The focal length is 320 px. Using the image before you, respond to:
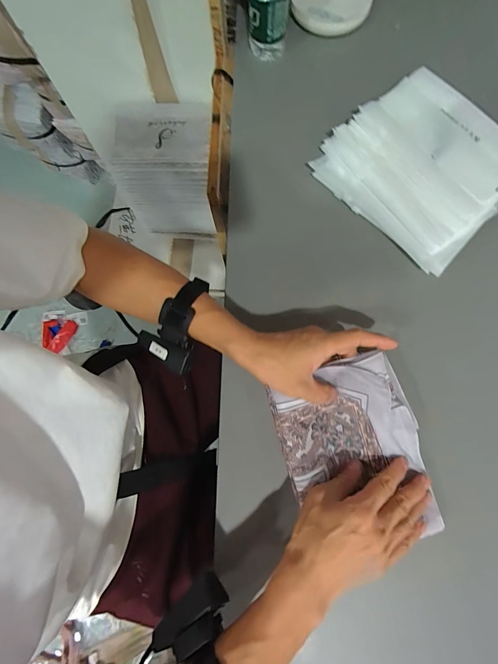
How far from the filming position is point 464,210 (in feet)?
1.410

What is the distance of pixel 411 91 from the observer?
1.523ft

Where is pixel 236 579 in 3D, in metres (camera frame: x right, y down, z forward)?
(-0.013, 0.272, 0.352)

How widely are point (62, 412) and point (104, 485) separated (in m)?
0.112

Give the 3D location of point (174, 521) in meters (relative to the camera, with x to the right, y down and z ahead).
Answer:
(-0.096, 0.249, 0.425)

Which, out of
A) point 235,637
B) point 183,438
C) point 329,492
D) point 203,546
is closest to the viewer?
point 235,637

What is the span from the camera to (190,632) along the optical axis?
281mm

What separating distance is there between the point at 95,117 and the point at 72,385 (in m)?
0.734

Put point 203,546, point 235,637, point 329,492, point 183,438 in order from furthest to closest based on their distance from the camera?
point 183,438, point 203,546, point 329,492, point 235,637

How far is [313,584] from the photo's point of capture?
28.1 centimetres

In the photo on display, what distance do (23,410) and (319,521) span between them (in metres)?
0.292

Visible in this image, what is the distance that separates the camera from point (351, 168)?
0.437m

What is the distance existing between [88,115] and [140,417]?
2.372ft

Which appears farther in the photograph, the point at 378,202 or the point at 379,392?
the point at 378,202

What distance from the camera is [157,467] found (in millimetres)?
432

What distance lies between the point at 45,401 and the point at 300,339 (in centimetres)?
25.5

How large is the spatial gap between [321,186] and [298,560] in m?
0.444

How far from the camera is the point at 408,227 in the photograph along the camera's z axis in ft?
1.402

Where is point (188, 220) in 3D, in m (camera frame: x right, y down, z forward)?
(-0.146, -0.275, 0.784)

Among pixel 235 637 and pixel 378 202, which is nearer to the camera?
pixel 235 637

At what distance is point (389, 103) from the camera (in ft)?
1.516

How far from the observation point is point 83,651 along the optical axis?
0.933m
